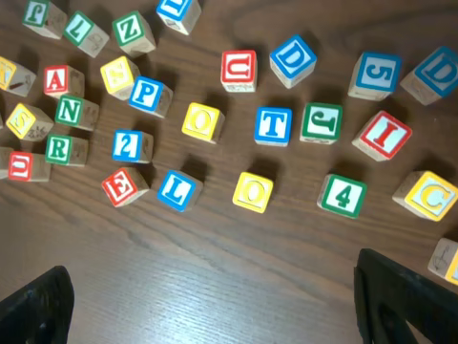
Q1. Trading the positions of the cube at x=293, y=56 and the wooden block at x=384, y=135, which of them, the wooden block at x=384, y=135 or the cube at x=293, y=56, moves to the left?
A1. the wooden block

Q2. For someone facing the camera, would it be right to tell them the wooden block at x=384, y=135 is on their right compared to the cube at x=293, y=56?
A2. no

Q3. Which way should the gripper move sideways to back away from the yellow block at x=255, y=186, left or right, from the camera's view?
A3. left

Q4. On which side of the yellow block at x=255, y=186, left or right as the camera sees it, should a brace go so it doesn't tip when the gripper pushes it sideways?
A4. right

